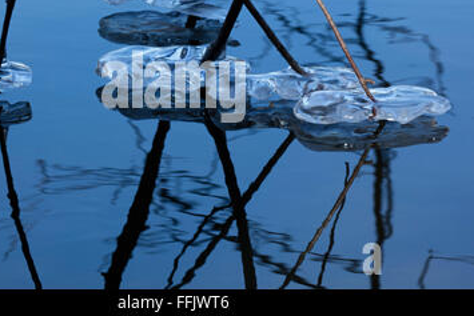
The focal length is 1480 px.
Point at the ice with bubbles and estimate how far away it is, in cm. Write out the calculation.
Pixel: (367, 110)
Edges: (294, 108), (450, 103)
Span in the image = sqrt((450 - 294)^2 + (108 - 103)^2) = 156 px
Actual span: about 15.0 cm
Distance = focal length * actual span / span in the image = 1480 * 15.0 / 156 = 142.3 cm
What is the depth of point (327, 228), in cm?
123.4
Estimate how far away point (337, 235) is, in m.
1.22
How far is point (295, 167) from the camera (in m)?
1.33
